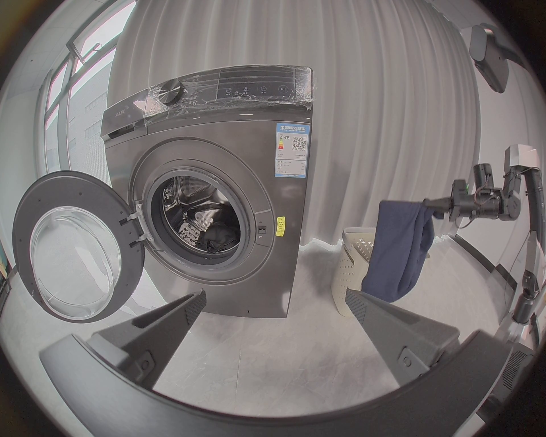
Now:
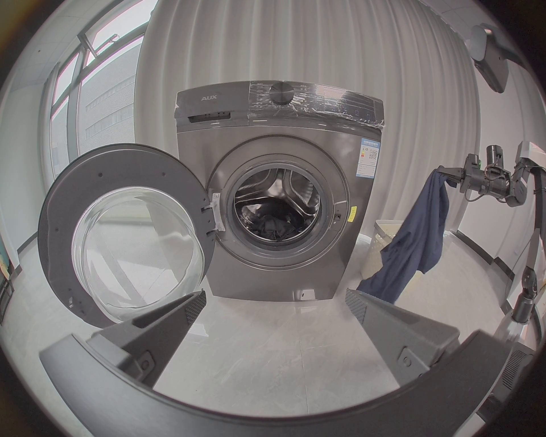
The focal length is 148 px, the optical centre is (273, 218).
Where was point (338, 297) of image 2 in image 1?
[295, 316]
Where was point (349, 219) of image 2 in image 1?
[277, 233]
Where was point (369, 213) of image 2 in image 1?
[349, 217]
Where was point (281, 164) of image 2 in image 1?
[184, 171]
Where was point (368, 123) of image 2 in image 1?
[283, 100]
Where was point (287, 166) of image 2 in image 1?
[190, 173]
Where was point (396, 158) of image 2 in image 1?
[378, 154]
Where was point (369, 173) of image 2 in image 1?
[296, 171]
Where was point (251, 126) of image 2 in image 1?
[150, 134]
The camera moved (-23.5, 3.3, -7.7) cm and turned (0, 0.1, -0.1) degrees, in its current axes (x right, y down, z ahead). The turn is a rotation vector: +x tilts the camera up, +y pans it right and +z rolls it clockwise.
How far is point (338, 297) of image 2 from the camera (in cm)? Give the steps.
Match in image 1: (295, 316)
Lens distortion: too large to triangulate
Depth ≈ 67.0 cm
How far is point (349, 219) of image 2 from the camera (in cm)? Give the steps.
Match in image 1: (277, 233)
Lens distortion: too large to triangulate
Depth ≈ 44.6 cm
